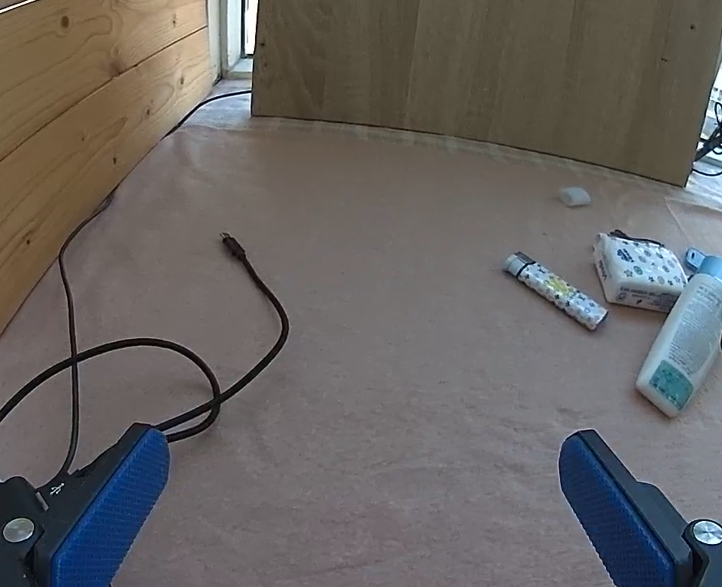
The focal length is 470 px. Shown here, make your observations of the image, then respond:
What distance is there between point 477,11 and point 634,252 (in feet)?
0.987

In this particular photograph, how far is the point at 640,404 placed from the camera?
0.255 meters

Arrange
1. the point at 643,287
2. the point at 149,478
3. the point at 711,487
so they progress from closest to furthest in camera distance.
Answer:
the point at 149,478 → the point at 711,487 → the point at 643,287

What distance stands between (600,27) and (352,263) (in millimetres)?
398

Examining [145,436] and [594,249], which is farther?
[594,249]

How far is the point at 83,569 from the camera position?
0.203ft

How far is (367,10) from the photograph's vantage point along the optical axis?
0.438 meters

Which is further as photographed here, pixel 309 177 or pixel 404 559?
pixel 309 177

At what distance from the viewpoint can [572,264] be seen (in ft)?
1.155

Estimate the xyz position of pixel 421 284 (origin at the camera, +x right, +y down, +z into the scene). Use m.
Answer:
(0.041, -0.006, 0.320)

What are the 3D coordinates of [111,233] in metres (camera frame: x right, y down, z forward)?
(-0.195, -0.046, 0.333)

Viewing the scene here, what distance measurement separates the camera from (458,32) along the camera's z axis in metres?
0.444

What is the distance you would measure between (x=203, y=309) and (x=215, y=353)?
3.8 centimetres

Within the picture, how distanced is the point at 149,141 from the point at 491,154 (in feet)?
1.177

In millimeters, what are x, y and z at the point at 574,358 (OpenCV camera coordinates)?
(136, 42, 280)

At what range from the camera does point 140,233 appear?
33.5 centimetres

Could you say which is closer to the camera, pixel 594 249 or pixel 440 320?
pixel 440 320

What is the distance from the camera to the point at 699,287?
28.1 cm

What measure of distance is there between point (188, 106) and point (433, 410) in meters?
0.451

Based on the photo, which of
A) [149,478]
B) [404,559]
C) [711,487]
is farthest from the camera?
[711,487]

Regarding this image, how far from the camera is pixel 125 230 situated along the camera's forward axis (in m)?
0.336

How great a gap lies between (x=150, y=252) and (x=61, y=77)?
15.4 centimetres

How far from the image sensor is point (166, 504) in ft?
0.633
